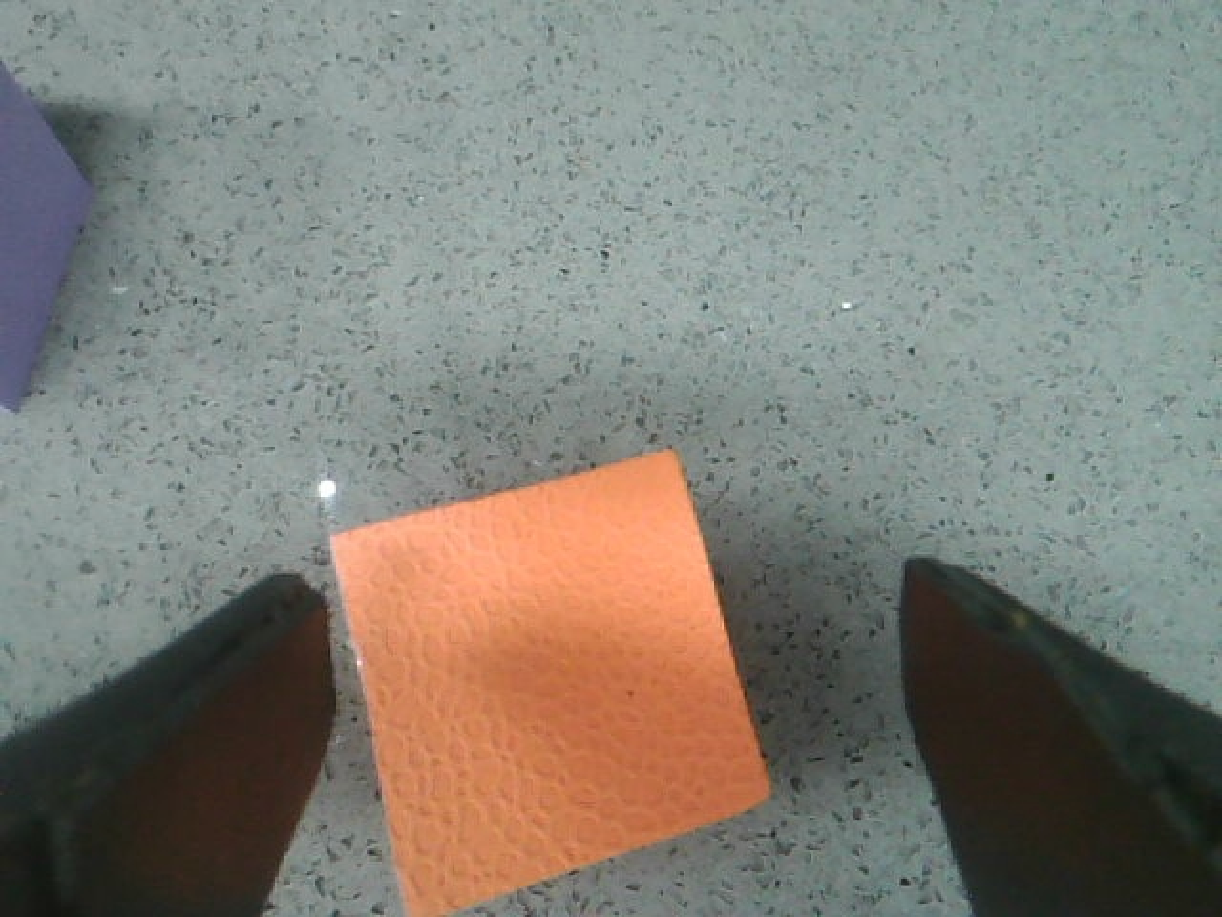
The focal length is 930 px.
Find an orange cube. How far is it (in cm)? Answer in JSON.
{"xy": [562, 721], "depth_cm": 14.5}
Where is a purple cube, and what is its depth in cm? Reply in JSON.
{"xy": [44, 191], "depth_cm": 20.9}
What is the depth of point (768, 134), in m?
0.259
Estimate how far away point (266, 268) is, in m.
0.230
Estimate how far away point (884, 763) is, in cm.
20.7
